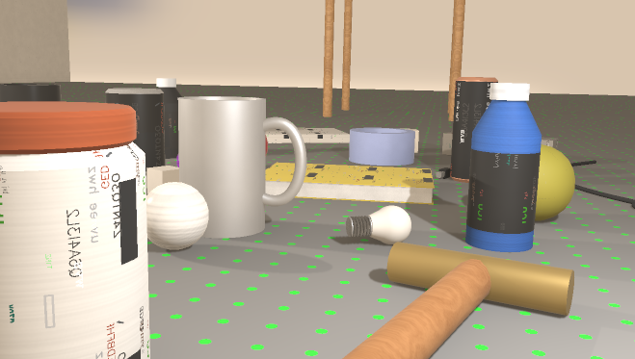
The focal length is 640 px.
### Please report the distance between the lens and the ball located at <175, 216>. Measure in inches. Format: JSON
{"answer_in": 18.3}

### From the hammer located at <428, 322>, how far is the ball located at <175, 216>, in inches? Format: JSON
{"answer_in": 9.0}

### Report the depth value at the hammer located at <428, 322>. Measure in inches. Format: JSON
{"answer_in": 11.8}

